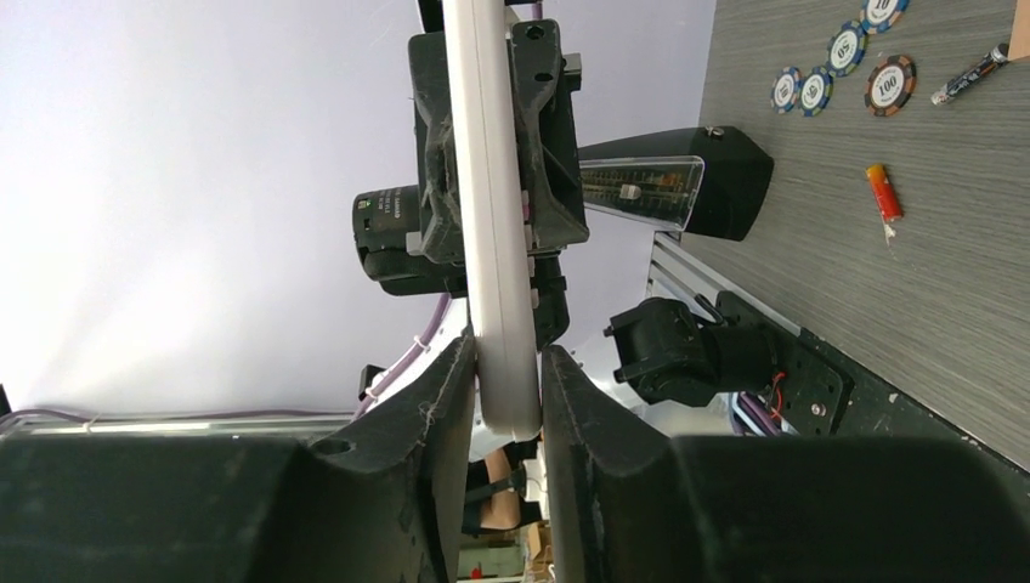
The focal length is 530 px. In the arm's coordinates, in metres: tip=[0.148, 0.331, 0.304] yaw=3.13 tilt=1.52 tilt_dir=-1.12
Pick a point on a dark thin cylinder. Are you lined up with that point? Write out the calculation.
Dark thin cylinder: at (968, 74)
Spot straight below the gripper: right of the image
Gap right in the image: about -0.086 m
Gap up in the image: about 0.175 m
Image right, in the arm's axes = (cos(yaw), sin(yaw)) = (cos(3.13), sin(3.13)) = (-1.000, 0.012)
Image up, in the arm's axes = (-sin(yaw), cos(yaw)) = (-0.012, -1.000)
Move = gap right * image right + gap up * image up = -0.086 * (-1.000, 0.012) + 0.175 * (-0.012, -1.000) = (0.084, -0.176) m
Target = tip + move = (0.148, 0.331) + (0.084, -0.176) = (0.232, 0.155) m
Distance to move = sqrt(0.084^2 + (-0.176)^2) = 0.195 m
Lined up (within 0.02 m)? 0.195 >= 0.02, so no
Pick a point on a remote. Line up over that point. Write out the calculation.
Remote: at (493, 182)
Spot straight below the gripper: right of the image
Gap right in the image: about 0.023 m (measured in the arm's xy plane; from this camera angle, the point appears left of the landing spot)
Gap up in the image: about 0.041 m
Image right, in the arm's axes = (cos(yaw), sin(yaw)) = (cos(3.13), sin(3.13)) = (-1.000, 0.012)
Image up, in the arm's axes = (-sin(yaw), cos(yaw)) = (-0.012, -1.000)
Move = gap right * image right + gap up * image up = 0.023 * (-1.000, 0.012) + 0.041 * (-0.012, -1.000) = (-0.023, -0.041) m
Target = tip + move = (0.148, 0.331) + (-0.023, -0.041) = (0.125, 0.290) m
Distance to move = sqrt((-0.023)^2 + (-0.041)^2) = 0.047 m
Lined up already (within 0.02 m)? 0.047 >= 0.02, so no
